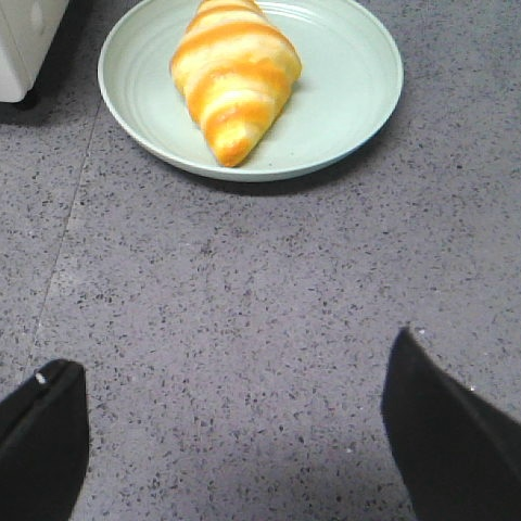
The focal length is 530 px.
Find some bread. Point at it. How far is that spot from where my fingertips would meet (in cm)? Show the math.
Where the fingertips would meet: at (235, 394), depth ~ 11.7 cm
Bread: at (236, 67), depth ~ 32.1 cm
Ahead = object depth - fingertip depth = 32.1 - 11.7 = 20.4 cm
Right of the fingertips ~ 0.6 cm
Down from the fingertips ~ -14.0 cm
Total distance = sqrt(ahead**2 + right**2 + down**2) = sqrt(20.4**2 + 0.6**2 + (-14.0)**2) = 24.7 cm
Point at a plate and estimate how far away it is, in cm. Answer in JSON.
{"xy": [346, 92], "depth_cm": 36.3}
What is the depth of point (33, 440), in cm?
8.9
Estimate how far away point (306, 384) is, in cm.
26.1
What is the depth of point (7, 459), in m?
0.080
